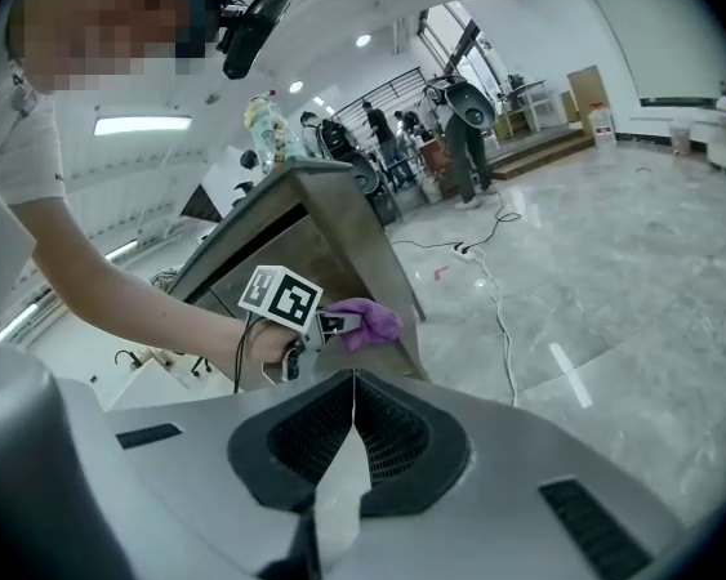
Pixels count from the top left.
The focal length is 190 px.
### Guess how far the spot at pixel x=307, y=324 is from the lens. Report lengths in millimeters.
~238 mm

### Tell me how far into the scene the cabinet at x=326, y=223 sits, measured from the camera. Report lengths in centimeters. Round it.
~30 cm

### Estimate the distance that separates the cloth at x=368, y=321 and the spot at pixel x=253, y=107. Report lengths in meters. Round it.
~0.50 m

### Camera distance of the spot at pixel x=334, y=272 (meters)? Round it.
~0.35 m

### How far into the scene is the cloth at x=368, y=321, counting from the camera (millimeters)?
~349 mm

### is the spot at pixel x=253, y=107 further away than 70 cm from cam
no

